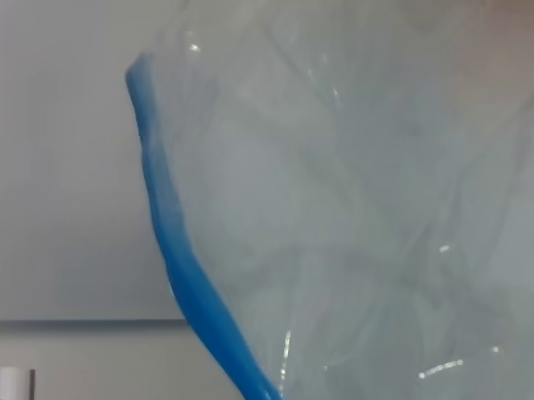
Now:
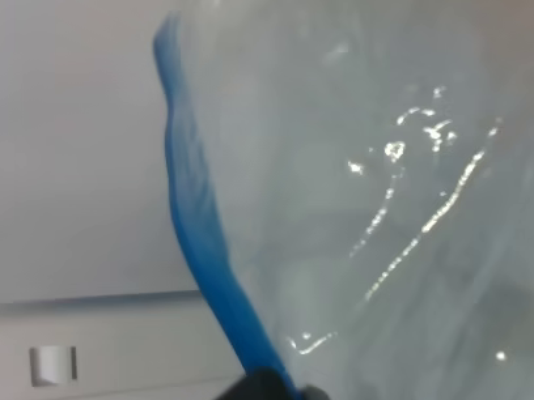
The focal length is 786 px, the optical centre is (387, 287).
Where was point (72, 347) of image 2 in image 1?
[32, 370]
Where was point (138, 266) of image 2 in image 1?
[107, 291]
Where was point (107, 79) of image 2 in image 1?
[93, 107]
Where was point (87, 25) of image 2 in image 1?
[76, 54]
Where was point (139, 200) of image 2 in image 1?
[114, 227]
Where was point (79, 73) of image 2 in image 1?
[64, 100]
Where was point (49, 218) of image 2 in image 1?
[21, 239]
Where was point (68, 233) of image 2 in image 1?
[40, 255]
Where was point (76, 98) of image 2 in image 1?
[60, 123]
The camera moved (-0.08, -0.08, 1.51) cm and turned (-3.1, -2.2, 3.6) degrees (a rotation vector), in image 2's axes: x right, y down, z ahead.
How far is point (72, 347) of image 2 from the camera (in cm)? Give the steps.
Match in image 1: (32, 370)
Lens distortion: small
With the camera's turn undone = (32, 370) rotated by (3.1, 2.2, -3.6) degrees = (74, 347)
Shift in x = 74 − 72 = 2 px, too small to triangulate
Estimated depth ≈ 136.8 cm
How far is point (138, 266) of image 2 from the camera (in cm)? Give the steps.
Match in image 1: (107, 291)
Lens distortion: small
With the camera's turn undone = (107, 291) rotated by (3.1, 2.2, -3.6) degrees = (140, 265)
Shift in x = 140 − 138 = 2 px, too small to triangulate
Estimated depth ≈ 94.1 cm
